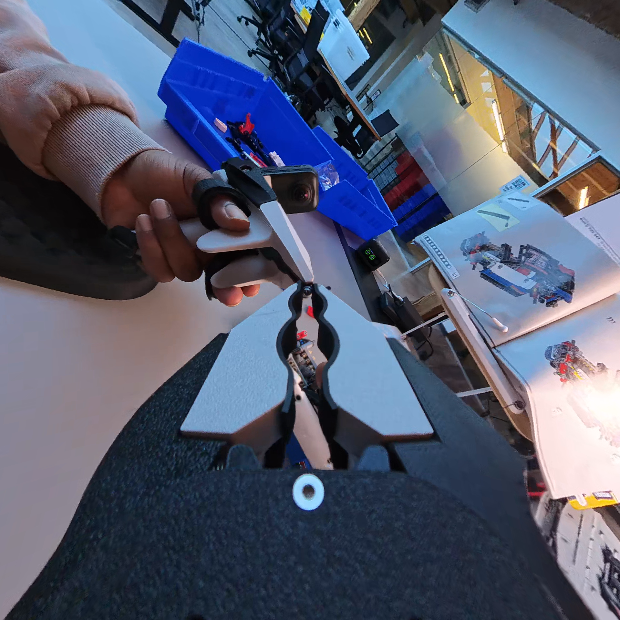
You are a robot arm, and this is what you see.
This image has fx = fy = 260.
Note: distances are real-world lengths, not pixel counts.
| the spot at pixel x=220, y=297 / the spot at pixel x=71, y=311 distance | 109 millimetres. |
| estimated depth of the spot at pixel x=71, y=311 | 195 millimetres. |
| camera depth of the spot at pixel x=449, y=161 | 4132 millimetres. |
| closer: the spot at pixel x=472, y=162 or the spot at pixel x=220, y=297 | The spot at pixel x=220, y=297. |
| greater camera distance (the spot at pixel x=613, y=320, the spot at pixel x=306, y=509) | The spot at pixel x=613, y=320. |
